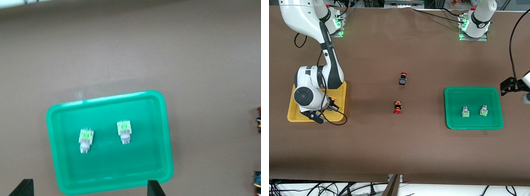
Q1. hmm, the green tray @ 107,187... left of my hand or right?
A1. right

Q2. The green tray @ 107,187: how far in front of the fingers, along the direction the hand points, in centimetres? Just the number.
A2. 36.6

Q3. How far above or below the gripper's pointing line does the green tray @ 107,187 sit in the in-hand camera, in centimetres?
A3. down: 18.8

